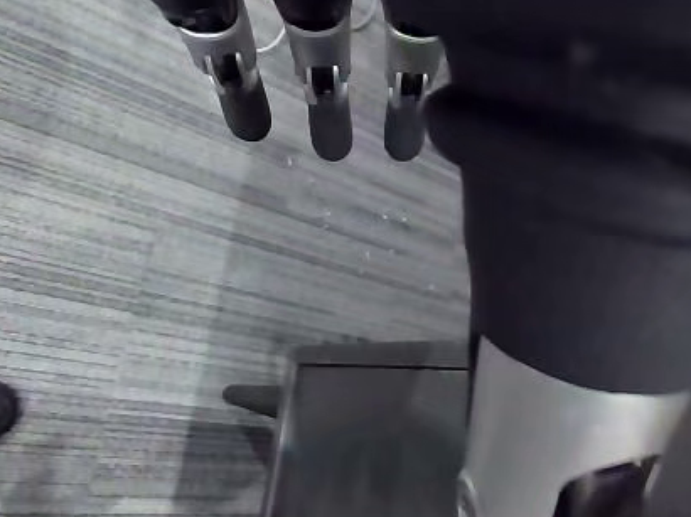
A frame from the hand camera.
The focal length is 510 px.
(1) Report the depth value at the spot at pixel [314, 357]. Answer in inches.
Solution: It's 17.8 inches away.
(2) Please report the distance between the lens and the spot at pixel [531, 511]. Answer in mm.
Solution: 77 millimeters.
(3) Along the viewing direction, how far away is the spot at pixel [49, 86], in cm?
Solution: 59.1 centimeters, roughly.
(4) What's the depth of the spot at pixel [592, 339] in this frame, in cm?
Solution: Maybe 5.9 centimeters.
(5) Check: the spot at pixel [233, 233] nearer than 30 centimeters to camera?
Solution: no
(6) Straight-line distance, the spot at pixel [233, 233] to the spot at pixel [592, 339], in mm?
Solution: Somewhere around 630 millimeters.
